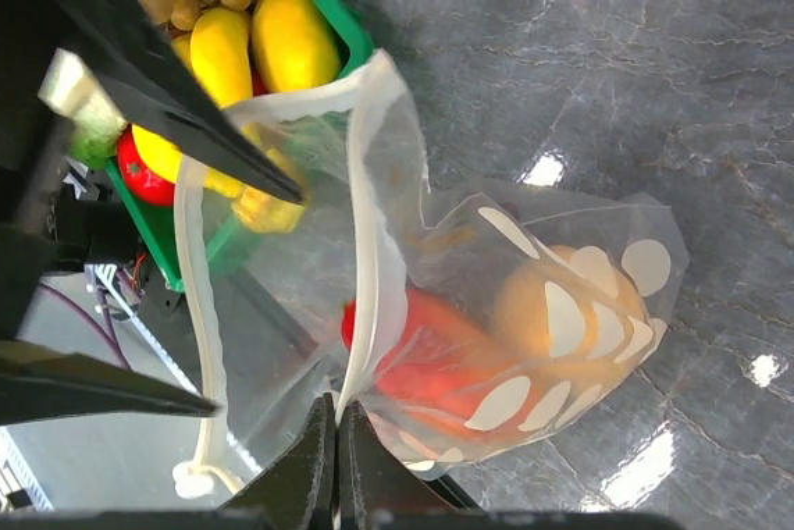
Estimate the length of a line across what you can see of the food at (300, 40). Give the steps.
Physical size ≈ 5.3 cm
Opposite edges: (253, 50), (332, 34)
Apparent size = √((332 − 253)² + (50 − 34)²) = 81 px
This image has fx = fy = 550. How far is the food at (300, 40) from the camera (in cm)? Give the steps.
Distance from the camera = focal length × physical size ÷ apparent size = 550 × 5.3 ÷ 81 = 36.0 cm
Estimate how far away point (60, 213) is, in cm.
45.9
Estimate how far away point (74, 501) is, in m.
0.701
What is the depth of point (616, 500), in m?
0.330
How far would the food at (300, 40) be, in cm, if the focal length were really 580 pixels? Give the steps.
Distance from the camera = focal length × physical size ÷ apparent size = 580 × 5.3 ÷ 81 = 38.0 cm
